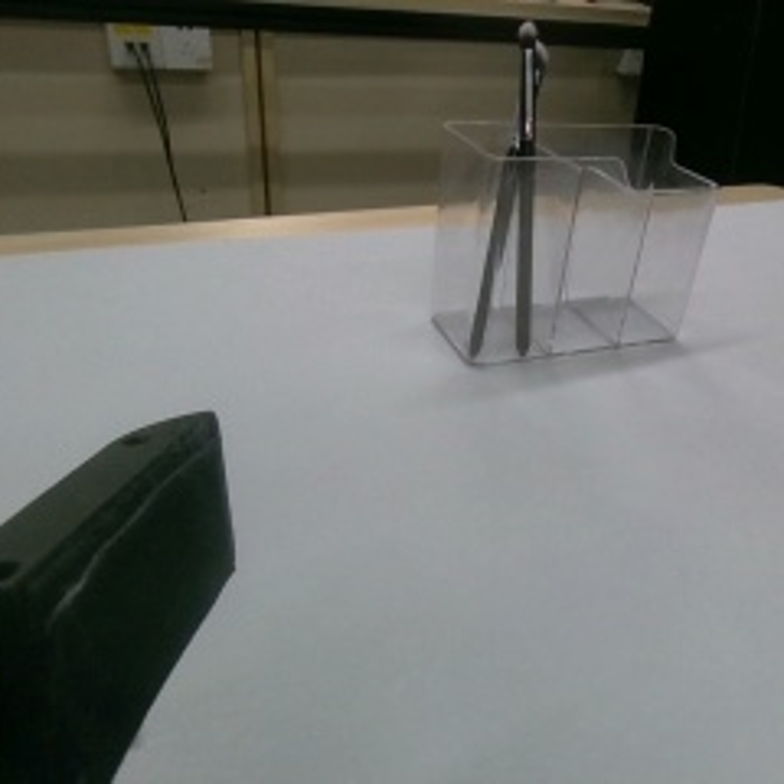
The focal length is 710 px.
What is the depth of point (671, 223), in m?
0.341
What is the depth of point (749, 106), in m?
1.472
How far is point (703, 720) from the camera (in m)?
0.195
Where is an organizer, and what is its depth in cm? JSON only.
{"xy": [619, 204], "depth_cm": 32.2}
